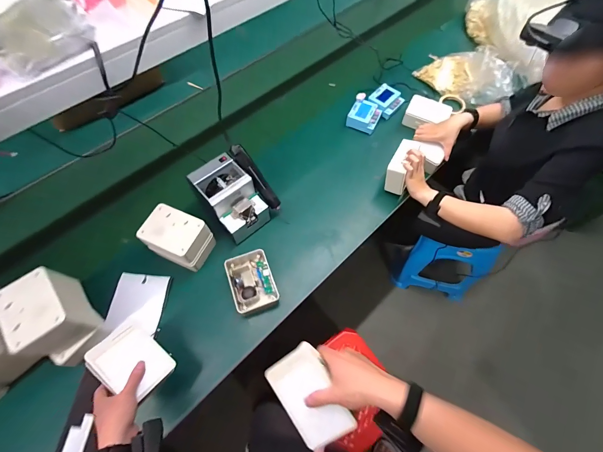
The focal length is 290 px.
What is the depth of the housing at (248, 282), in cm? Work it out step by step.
Edges: (241, 255), (260, 310)
Physical span ≈ 15.1 cm
Span in the image = √((260 - 241)² + (310 - 255)²) = 58 px
Distance = focal length × physical span / span in the image = 290 × 15.1 / 58 = 75.5 cm
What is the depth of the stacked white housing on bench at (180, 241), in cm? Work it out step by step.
Edges: (145, 220), (210, 253)
Physical span ≈ 19.0 cm
Span in the image = √((210 - 145)² + (253 - 220)²) = 73 px
Distance = focal length × physical span / span in the image = 290 × 19.0 / 73 = 75.5 cm
